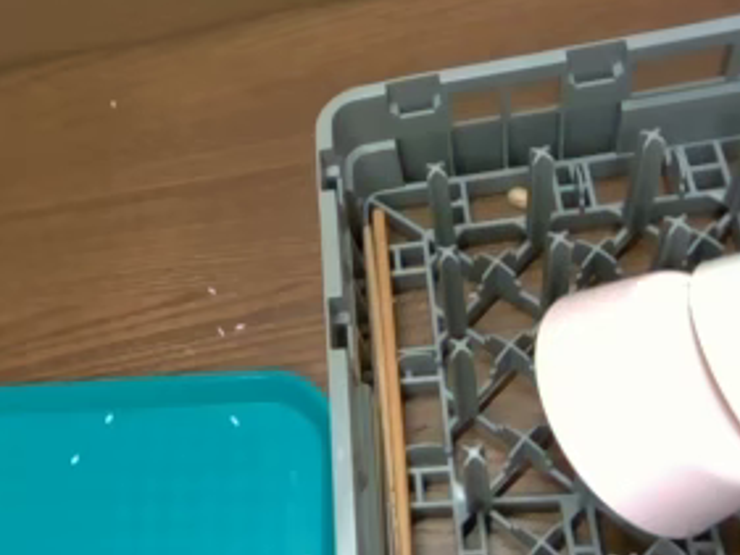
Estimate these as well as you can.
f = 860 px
How much more remote from the camera is the chopsticks at column 391, row 409 than point column 570, row 398 in cm? Just the number. Answer: 7.4
What's the z-distance of point column 367, row 59 from the camera in cm? Just the number. Answer: 65.1
Farther one, point column 175, row 295 or point column 214, row 38? Answer: point column 214, row 38
